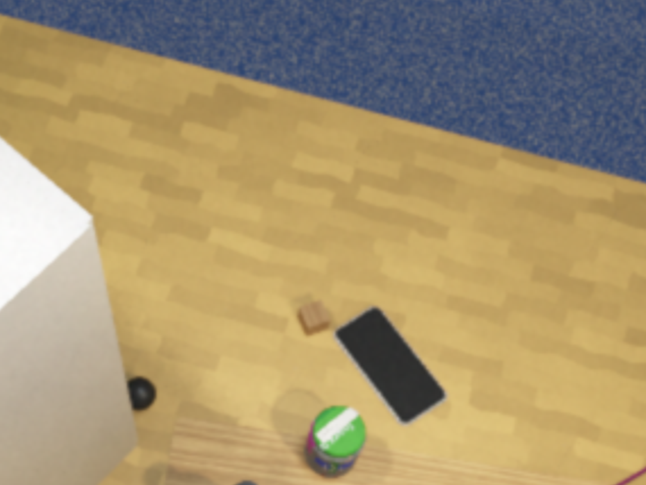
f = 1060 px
d(the spot at pixel (393,379), the jar near (334,440)) (centimetres) = 17
the jar near (334,440) camera range (centimetres) = 120
depth diff the phone near (391,366) - the spot at pixel (37,311) (centimetres) = 57
the spot at pixel (85,230) z distance from camera (centimetres) = 77
depth of the spot at pixel (393,379) (centimetres) = 135
farther target (the spot at pixel (164,409), the spot at pixel (481,35)) = spot at pixel (481,35)
closest between the spot at pixel (502,12) and the spot at pixel (372,332) = spot at pixel (372,332)
the spot at pixel (85,230) to the phone near (391,366) dist (centimetres) = 66
